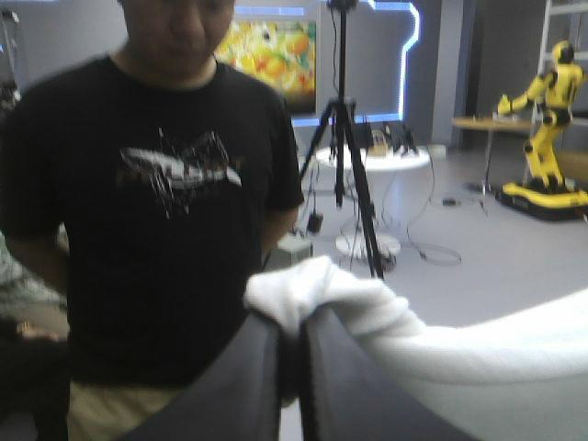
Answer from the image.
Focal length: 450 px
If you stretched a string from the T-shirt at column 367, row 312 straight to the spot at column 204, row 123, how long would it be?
1.7 ft
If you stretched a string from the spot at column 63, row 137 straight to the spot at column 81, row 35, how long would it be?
12.3 ft
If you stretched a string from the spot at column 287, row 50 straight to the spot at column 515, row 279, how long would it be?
10.1 ft
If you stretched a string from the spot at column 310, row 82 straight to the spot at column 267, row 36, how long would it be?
2.1 ft
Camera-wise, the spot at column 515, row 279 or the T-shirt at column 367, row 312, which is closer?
the T-shirt at column 367, row 312
